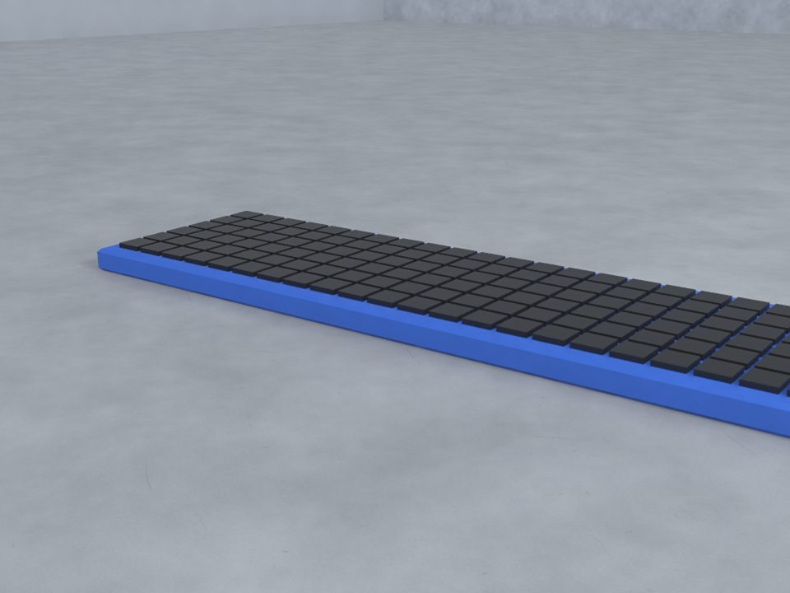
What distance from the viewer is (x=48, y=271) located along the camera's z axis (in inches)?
25.19

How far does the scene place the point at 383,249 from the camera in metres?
0.622

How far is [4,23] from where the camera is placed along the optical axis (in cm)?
273.3

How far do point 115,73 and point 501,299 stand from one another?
1510 mm

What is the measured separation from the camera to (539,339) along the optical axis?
0.476 metres

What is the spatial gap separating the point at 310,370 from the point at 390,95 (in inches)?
43.75

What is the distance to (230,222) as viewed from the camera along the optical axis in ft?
2.266

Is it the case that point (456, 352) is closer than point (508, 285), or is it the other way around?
point (456, 352)

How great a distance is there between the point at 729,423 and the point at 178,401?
0.228m

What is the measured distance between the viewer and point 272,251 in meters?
0.618

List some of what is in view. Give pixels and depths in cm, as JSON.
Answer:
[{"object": "keyboard", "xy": [491, 310], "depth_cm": 51.1}]

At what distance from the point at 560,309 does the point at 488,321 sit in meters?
0.042

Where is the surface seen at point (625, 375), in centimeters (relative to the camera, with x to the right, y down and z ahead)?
(9.7, 3.4, 44.4)

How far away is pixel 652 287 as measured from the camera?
54.7 centimetres

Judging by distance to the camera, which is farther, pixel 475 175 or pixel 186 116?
pixel 186 116

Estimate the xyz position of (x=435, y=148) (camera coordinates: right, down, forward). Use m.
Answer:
(0.042, -0.153, 1.083)

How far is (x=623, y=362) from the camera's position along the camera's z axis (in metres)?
0.451

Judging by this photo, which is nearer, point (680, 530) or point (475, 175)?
point (680, 530)
